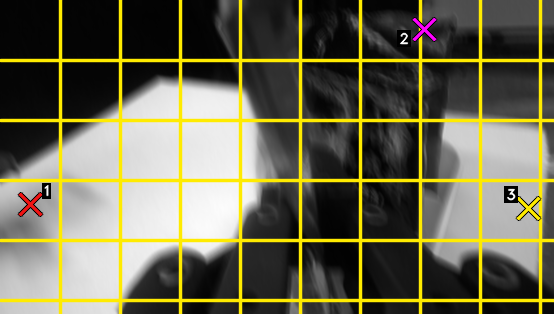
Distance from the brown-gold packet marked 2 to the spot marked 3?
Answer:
The distance is about 8.2 inches.
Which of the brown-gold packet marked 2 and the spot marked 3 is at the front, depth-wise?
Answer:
It's the brown-gold packet marked 2.
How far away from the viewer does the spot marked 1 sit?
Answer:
It's about 18.8 inches away.
